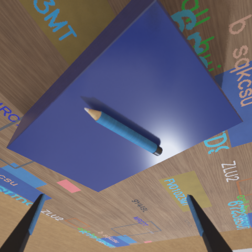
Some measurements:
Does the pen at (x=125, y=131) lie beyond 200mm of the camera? no
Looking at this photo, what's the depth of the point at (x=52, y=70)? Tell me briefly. 191mm, roughly.
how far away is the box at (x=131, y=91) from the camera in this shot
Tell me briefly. 149mm.
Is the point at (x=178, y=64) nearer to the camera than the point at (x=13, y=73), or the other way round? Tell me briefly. Pretty sure it's the point at (x=178, y=64).
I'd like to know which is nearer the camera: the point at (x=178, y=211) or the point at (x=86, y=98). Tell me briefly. I'd say the point at (x=86, y=98).
